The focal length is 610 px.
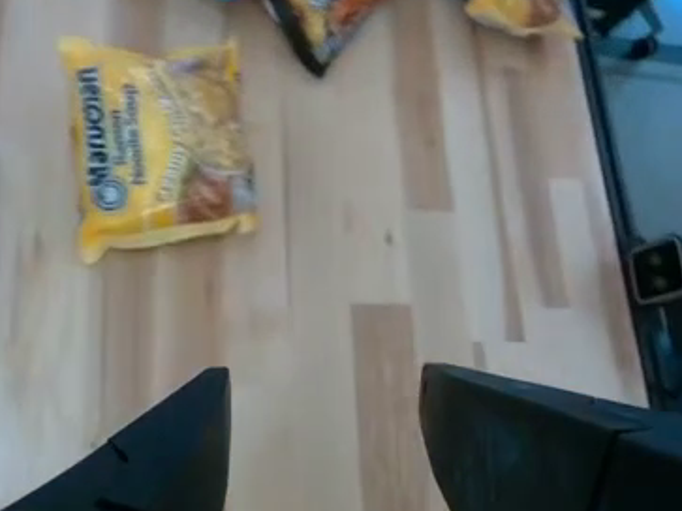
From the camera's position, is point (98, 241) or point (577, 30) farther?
point (577, 30)

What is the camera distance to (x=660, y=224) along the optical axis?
161.6cm

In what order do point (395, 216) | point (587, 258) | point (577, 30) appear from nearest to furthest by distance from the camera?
point (395, 216) → point (587, 258) → point (577, 30)

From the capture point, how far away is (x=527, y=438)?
0.076 metres

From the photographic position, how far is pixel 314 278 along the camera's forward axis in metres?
0.423

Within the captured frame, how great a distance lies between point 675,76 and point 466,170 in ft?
5.332

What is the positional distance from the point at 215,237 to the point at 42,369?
139 mm

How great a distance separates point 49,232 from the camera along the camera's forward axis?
37.3 centimetres

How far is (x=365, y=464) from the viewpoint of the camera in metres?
0.389

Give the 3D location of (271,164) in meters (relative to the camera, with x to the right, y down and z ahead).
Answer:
(-0.052, -0.066, 0.442)

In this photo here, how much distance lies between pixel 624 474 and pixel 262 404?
0.337 m

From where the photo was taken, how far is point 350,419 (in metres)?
0.397

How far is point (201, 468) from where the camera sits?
7.7 cm

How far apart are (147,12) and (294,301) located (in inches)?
9.67

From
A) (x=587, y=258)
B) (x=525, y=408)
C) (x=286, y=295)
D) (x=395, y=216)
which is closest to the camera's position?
(x=525, y=408)

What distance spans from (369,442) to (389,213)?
0.547 ft

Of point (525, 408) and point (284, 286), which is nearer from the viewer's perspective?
point (525, 408)

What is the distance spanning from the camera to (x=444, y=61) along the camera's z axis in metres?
0.526

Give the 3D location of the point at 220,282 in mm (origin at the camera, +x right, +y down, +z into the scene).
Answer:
(-81, 18, 400)

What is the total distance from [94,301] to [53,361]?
4.5cm

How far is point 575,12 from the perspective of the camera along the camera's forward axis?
23.67 inches

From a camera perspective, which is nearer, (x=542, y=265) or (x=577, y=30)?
(x=542, y=265)

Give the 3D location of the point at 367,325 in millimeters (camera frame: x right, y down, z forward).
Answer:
(16, 49, 424)
